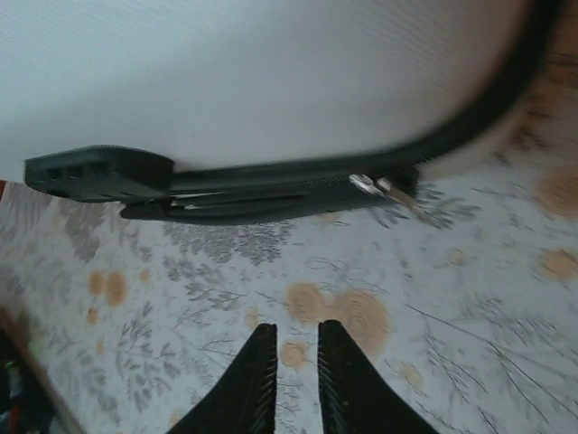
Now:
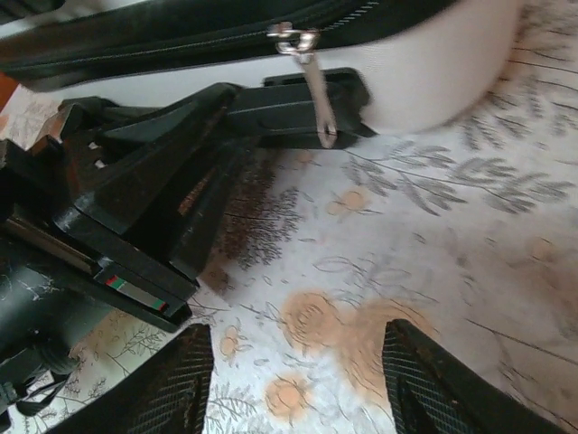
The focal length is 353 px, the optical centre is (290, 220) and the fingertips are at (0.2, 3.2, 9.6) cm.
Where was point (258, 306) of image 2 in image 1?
[268, 292]
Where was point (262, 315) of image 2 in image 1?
[271, 299]
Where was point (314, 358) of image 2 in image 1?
[309, 329]
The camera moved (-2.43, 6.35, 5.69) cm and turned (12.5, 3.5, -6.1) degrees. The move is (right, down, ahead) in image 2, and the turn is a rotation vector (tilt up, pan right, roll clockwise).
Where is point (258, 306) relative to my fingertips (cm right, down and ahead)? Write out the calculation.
Match in image 1: (268, 292)
Lens distortion: small
Corrected for the turn = (268, 292) rotated by (-12.5, -3.5, 6.1) degrees = (231, 374)
Disparity in y = 374 - 306 = 68 px
Pixels from centre = 374 - 220 = 154 px
Depth = (focal length × move down - pixels from centre × move ahead) / disparity = (353 × 6.35 - 154 × 5.69) / 68 = (2241.55 - 876.26) / 68 = 1365.29 / 68 = 20.1 cm
Right of the camera = (x - centre x) × depth / focal length = (258 - 290) × 20.1 / 353 = -1.8 cm
Down from the camera = (y - centre y) × depth / focal length = (306 - 220) × 20.1 / 353 = 4.9 cm
Offset = (right, down, depth) - fingertips = (-1.8, 4.9, 20.1) - (0.2, 3.2, 9.6) = (-2.0, 1.7, 10.5) cm
Is that point where the fingertips would close? no
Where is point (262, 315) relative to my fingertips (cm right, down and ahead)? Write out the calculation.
Match in image 1: (271, 299)
Lens distortion: small
Corrected for the turn = (271, 299) rotated by (-12.5, -3.5, 6.1) degrees = (234, 382)
Disparity in y = 382 - 315 = 67 px
Pixels from centre = 382 - 220 = 162 px
Depth = (focal length × move down - pixels from centre × move ahead) / disparity = (353 × 6.35 - 162 × 5.69) / 67 = (2241.55 - 921.78) / 67 = 1319.77 / 67 = 19.7 cm
Right of the camera = (x - centre x) × depth / focal length = (262 - 290) × 19.7 / 353 = -1.6 cm
Down from the camera = (y - centre y) × depth / focal length = (315 - 220) × 19.7 / 353 = 5.3 cm
Offset = (right, down, depth) - fingertips = (-1.6, 5.3, 19.7) - (0.2, 3.2, 9.6) = (-1.8, 2.1, 10.1) cm
Is that point where the fingertips would close? no
